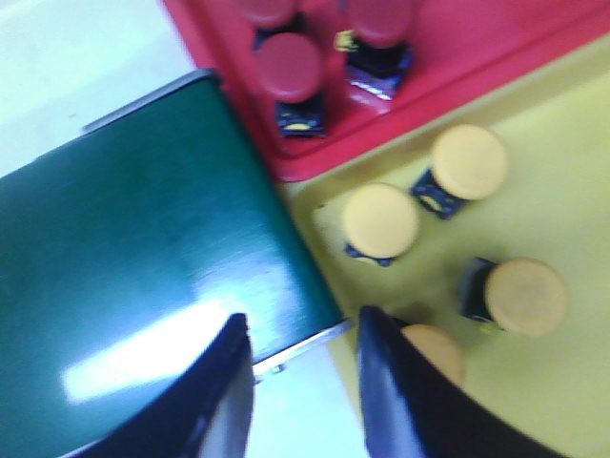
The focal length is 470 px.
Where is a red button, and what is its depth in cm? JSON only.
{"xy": [289, 61], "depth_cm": 25.0}
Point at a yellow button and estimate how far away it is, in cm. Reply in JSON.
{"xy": [469, 155], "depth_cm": 23.8}
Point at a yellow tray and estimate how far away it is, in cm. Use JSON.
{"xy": [547, 384], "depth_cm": 29.2}
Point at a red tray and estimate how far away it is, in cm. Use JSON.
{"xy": [473, 45], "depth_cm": 32.2}
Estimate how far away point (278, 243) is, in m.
0.246
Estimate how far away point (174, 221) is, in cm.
25.0
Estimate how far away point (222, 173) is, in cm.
25.3
